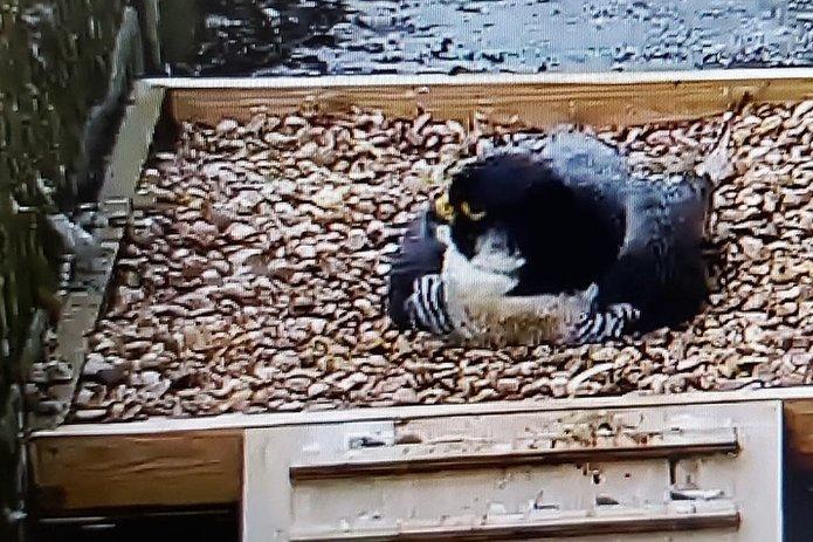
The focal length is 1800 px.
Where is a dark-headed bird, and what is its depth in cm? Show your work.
Location: (557, 246)
Edges: (393, 274), (704, 223)
Size in the image = sqrt((704 - 393)^2 + (274 - 223)^2) = 315 px
Physical size: about 26.4 cm
Depth = focal length * physical size / size in the image = 1800 * 26.4 / 315 = 150.9 cm
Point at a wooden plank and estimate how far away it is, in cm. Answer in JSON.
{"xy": [812, 443], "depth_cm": 151.1}
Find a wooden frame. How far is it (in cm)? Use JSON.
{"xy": [810, 417], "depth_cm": 150.9}
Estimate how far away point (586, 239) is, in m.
1.511
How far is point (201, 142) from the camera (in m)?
1.511
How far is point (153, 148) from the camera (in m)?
1.499
